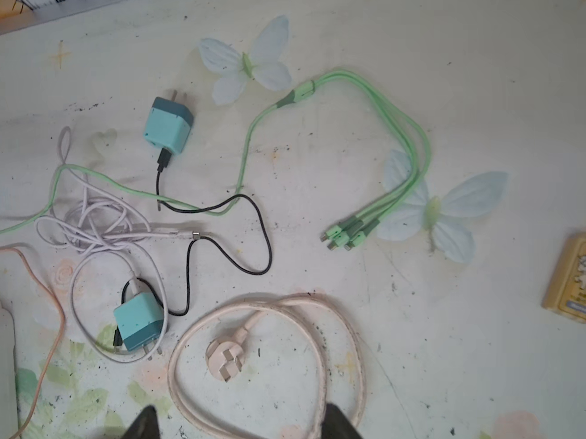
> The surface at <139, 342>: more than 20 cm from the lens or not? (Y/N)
Y
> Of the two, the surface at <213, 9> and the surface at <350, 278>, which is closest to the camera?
the surface at <350, 278>
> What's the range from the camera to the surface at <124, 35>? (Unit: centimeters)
36.5 cm
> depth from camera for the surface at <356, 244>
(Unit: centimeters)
30.2 cm
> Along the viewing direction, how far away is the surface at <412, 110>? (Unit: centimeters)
33.2 cm
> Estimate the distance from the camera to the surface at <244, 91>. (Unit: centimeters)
34.3 cm
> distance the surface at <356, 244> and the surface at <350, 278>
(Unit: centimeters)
3.1 cm
